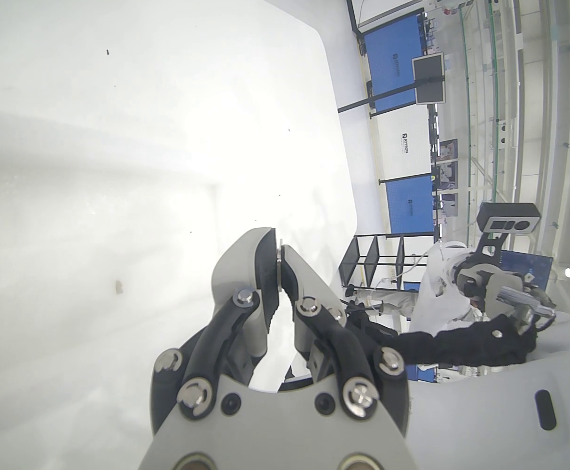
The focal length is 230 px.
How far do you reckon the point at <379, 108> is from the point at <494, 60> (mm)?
2765 millimetres.
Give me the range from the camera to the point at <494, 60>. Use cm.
412 centimetres.
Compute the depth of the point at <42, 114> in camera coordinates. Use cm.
14 centimetres.
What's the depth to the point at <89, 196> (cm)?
17 centimetres.
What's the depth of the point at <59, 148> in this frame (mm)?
152 millimetres.
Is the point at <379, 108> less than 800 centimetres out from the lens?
Yes.
